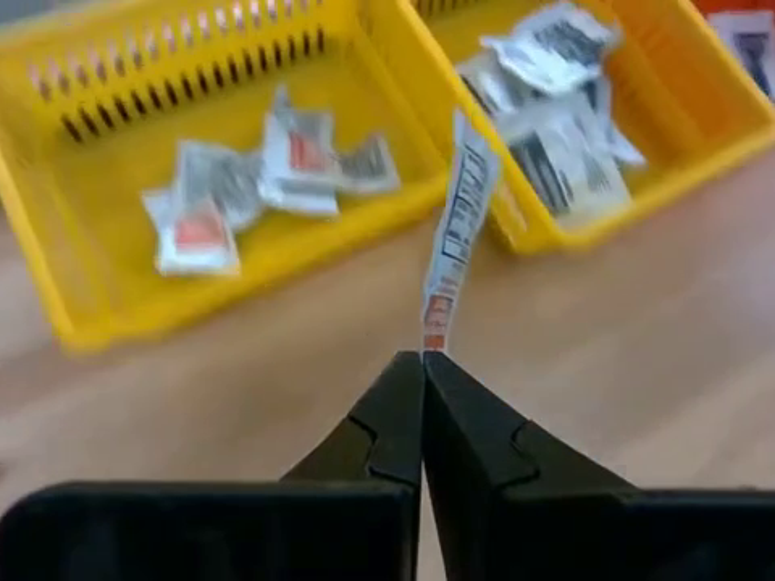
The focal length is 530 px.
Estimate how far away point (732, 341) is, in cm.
23.8
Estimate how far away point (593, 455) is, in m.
0.214
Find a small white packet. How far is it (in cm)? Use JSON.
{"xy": [746, 29], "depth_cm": 26.3}
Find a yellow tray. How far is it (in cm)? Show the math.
Position in the image: (94, 83)
Endpoints: (7, 209), (421, 41)
Span in the image = √((421 − 7)² + (209 − 41)²) = 447 px
Real span ≈ 15.1 cm
Distance = focal length × real span ÷ span in the image = 530 × 15.1 ÷ 447 = 17.9 cm
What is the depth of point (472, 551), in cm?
6.9
